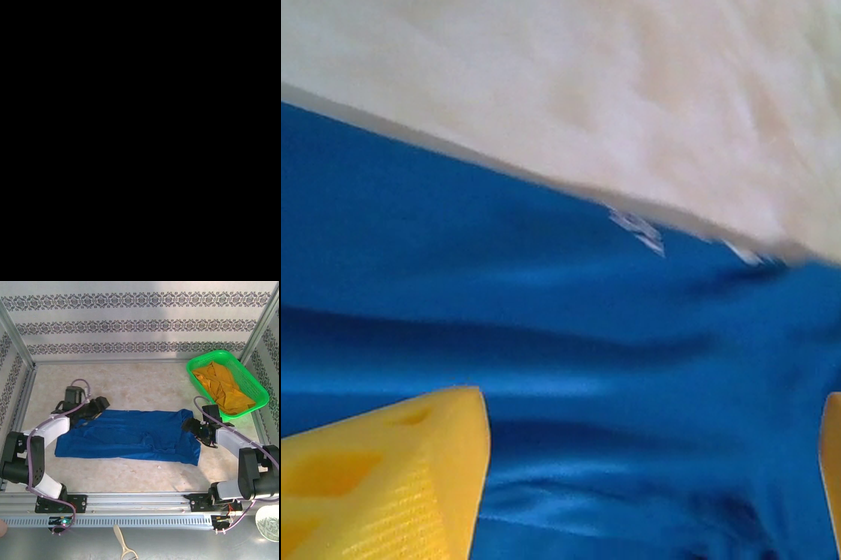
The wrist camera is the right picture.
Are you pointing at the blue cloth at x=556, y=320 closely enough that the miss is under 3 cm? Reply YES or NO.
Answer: NO
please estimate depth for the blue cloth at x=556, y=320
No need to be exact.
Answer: 20 cm
